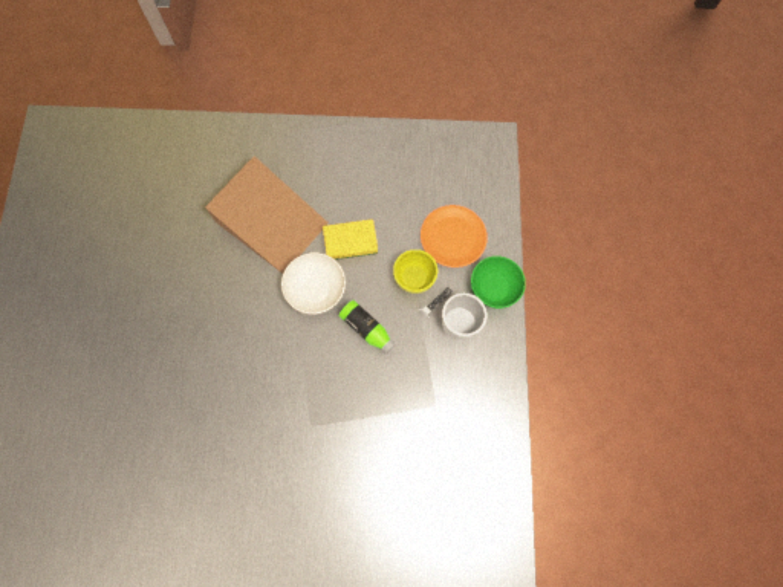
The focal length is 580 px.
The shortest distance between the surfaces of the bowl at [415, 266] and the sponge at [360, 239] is 50mm.
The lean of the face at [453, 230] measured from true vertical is 90°.
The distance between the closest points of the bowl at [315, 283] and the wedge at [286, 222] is 30mm.
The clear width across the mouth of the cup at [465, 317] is 78mm.
